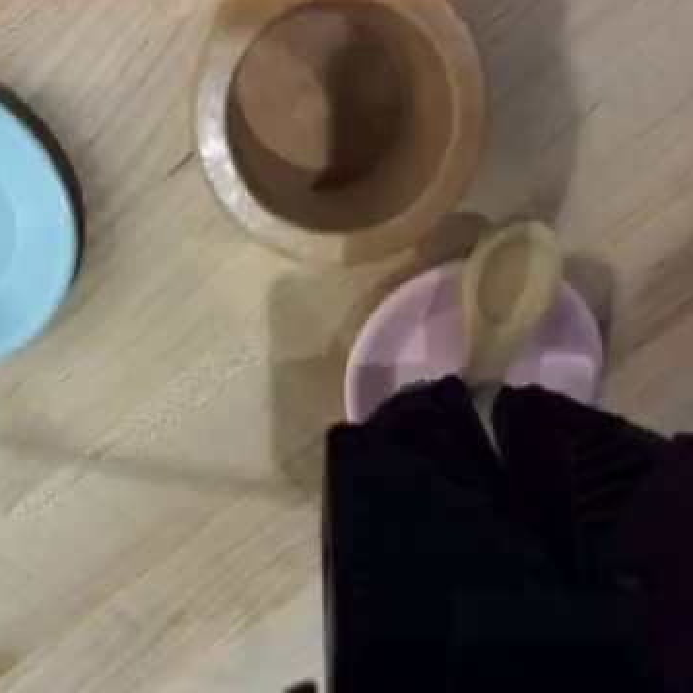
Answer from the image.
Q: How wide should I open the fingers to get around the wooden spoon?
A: around 0.026 m
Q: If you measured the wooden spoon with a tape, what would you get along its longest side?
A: around 0.042 m
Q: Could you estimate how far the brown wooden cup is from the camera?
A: around 0.185 m
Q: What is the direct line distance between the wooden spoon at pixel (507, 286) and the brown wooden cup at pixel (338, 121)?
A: around 0.068 m
